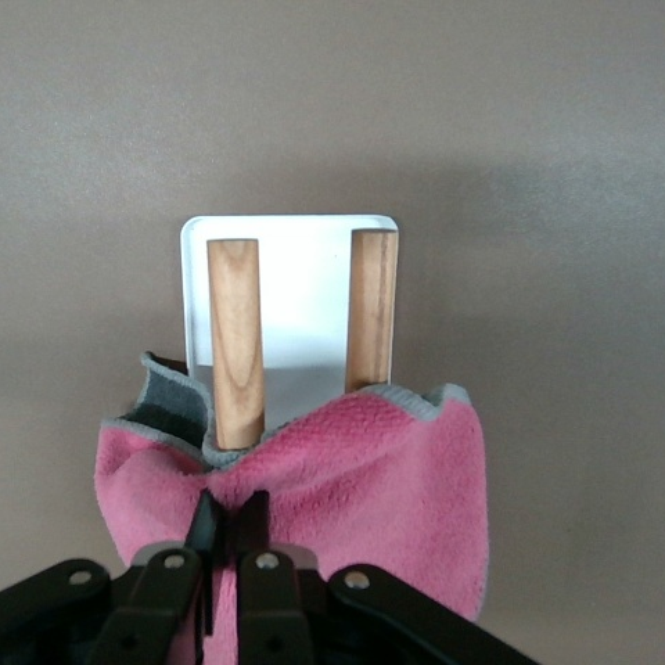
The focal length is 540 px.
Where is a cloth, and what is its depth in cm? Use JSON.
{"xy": [371, 478], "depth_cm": 16.3}
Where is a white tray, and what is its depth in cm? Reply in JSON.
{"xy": [305, 248], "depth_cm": 26.3}
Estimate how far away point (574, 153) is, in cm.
25.4
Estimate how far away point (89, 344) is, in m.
0.285
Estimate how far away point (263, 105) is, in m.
0.251
